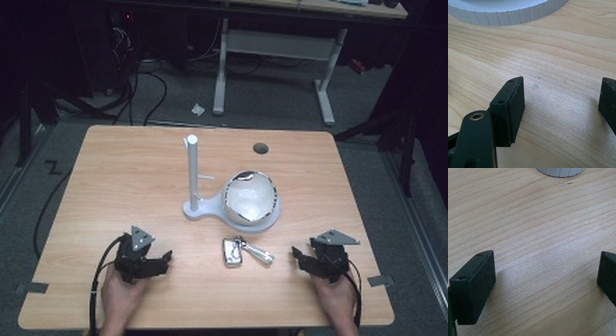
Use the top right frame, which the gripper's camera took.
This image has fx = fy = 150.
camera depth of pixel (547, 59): 12.9 cm
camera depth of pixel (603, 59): 12.3 cm
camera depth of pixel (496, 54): 13.6 cm
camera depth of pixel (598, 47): 13.0 cm
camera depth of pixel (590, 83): 11.3 cm
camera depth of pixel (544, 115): 10.5 cm
